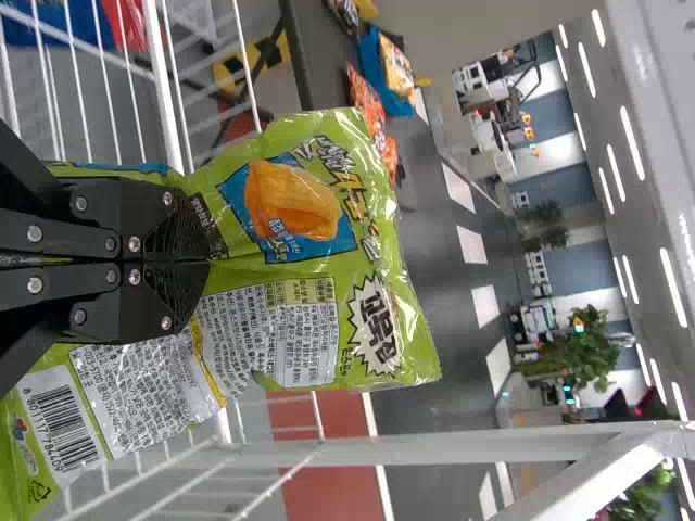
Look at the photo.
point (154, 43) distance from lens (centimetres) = 39.3
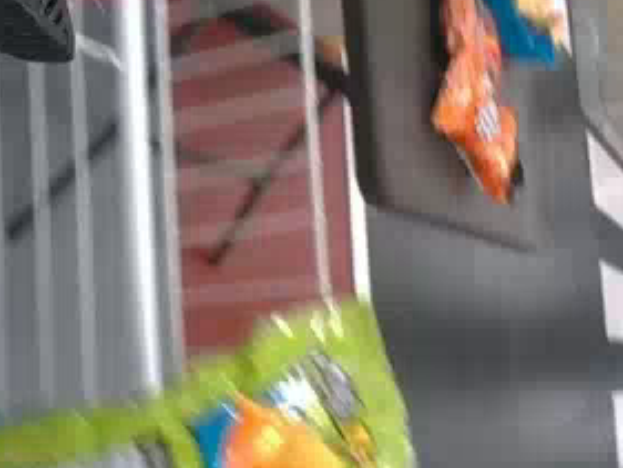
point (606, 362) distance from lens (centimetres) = 558.3
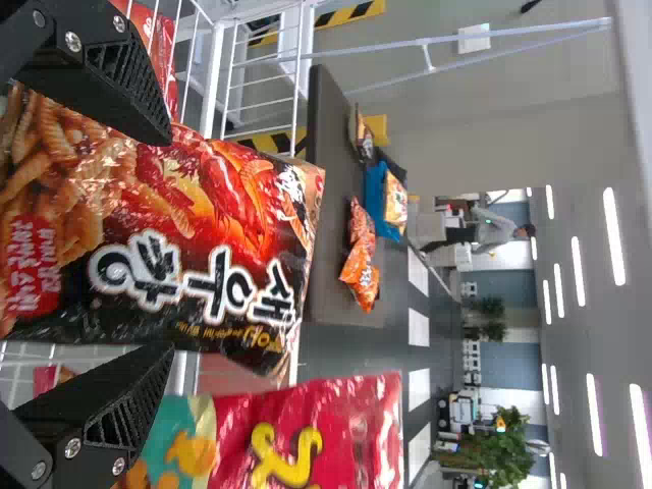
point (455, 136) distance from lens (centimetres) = 167.9
